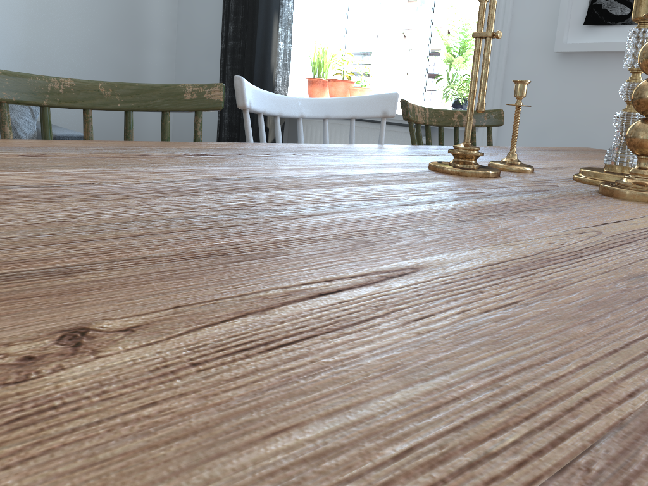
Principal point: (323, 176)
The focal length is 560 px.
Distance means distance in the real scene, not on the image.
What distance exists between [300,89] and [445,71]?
3.42 feet

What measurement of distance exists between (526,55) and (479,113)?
89 cm

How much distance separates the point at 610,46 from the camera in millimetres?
2072

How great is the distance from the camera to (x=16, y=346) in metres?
0.20

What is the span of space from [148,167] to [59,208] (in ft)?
0.80

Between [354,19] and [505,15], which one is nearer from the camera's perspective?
[505,15]

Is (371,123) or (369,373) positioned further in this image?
(371,123)

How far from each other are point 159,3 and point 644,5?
14.5 feet

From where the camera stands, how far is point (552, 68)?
89.8 inches

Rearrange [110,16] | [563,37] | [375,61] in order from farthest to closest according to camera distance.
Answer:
[110,16]
[375,61]
[563,37]

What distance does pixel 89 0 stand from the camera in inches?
170

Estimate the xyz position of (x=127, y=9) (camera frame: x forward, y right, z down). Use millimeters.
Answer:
(4519, -1593, -1357)

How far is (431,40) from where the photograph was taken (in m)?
3.35

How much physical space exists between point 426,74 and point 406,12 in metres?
0.44

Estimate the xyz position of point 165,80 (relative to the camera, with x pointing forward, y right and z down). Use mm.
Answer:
(4822, -1372, -835)

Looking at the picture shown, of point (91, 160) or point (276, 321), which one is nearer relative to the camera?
point (276, 321)

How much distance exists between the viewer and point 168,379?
186 mm

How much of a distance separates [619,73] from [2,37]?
3.95m

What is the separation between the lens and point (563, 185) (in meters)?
0.84

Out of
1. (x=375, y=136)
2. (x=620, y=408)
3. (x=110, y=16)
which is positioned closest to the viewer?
(x=620, y=408)

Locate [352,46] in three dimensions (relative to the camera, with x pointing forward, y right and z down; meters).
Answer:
(3.86, 0.20, -0.90)

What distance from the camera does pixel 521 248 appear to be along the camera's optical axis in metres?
0.41

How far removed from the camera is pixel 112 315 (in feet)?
0.77
